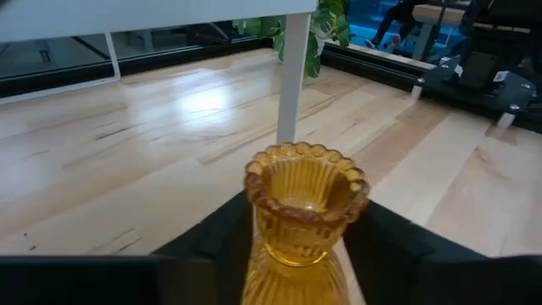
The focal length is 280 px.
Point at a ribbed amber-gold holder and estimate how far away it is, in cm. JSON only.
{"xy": [306, 183], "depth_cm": 10.7}
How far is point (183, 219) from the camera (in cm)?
19.0
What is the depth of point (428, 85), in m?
0.375
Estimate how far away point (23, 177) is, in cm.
21.3
